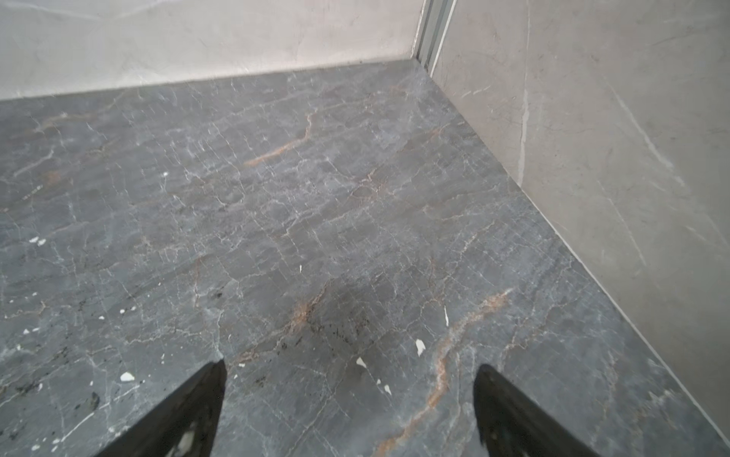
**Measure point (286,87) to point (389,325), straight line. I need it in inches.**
12.8

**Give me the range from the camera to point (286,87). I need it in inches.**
14.1

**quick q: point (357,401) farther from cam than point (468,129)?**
nope

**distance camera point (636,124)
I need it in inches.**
9.4

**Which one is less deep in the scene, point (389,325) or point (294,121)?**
point (389,325)

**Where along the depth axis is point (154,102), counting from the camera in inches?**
12.7

